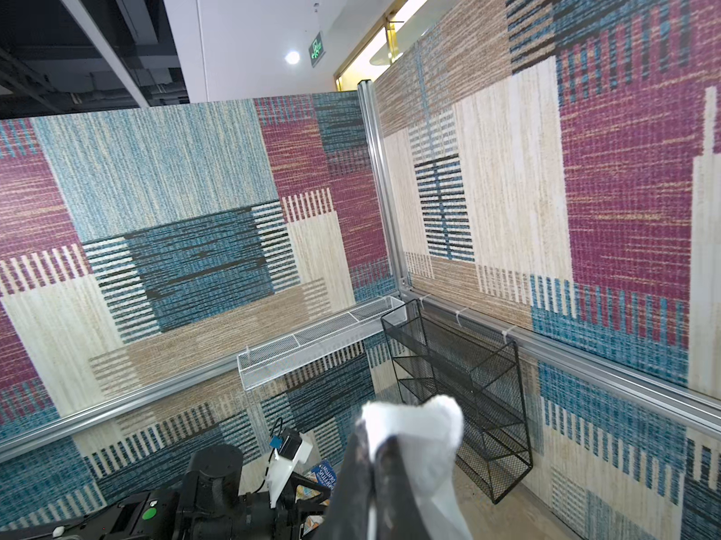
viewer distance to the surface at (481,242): 606 millimeters
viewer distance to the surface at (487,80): 493 millimeters
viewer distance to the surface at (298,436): 479 millimeters
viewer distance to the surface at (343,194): 826 millimeters
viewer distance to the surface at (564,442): 580 millimeters
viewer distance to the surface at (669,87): 307 millimeters
